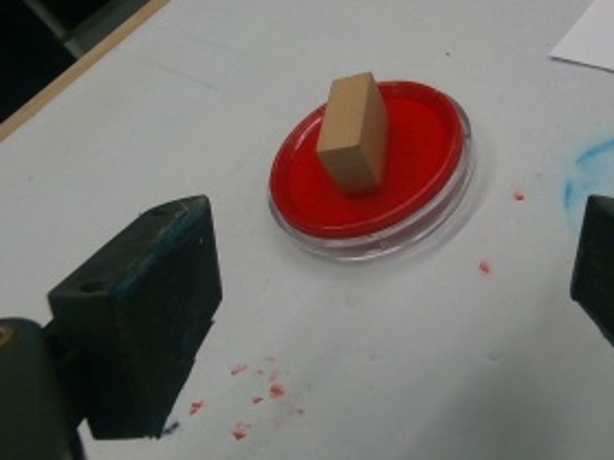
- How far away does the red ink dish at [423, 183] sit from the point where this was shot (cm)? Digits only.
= 15.9
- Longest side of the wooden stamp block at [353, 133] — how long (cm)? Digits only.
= 4.1
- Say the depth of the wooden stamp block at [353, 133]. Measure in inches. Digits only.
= 5.9
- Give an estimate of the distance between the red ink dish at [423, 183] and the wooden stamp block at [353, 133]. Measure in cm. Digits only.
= 2.9
